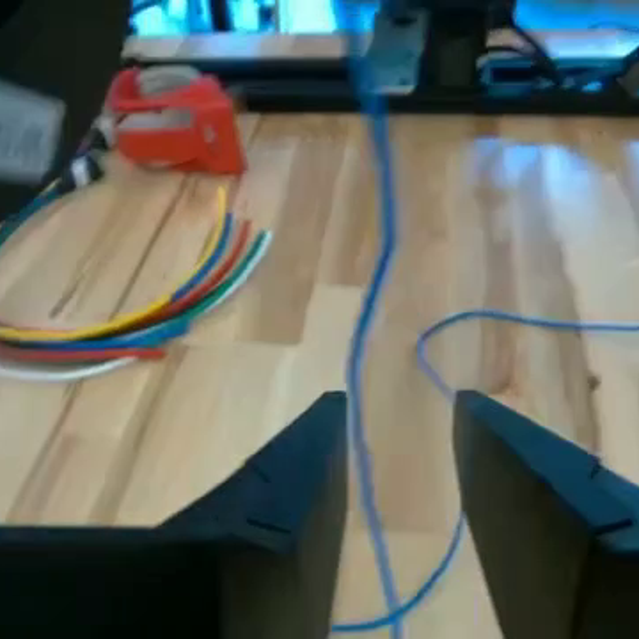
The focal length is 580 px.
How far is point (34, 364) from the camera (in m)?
0.365
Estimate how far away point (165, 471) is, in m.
0.311
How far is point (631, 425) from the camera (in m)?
0.310
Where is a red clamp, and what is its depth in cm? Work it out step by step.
Pixel: (176, 130)
Endpoints: (173, 165), (181, 85)
Apparent size = √((181 − 173)² + (165 − 85)²) = 80 px
Real size ≈ 6.5 cm
Depth = focal length × real size / apparent size = 580 × 6.5 / 80 = 47.1 cm
